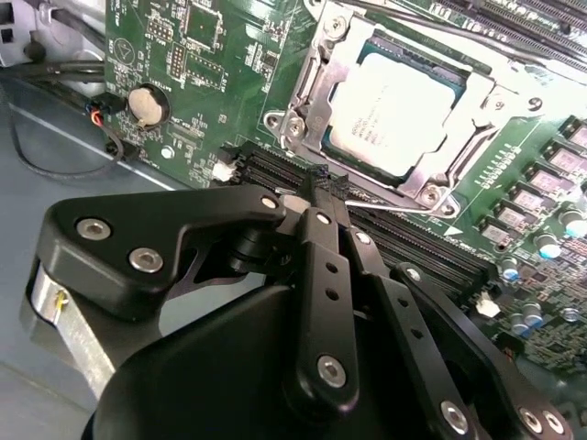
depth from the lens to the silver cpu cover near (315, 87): 0.155 m
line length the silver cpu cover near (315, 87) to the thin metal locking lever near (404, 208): 0.071 m
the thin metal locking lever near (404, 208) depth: 0.176 m
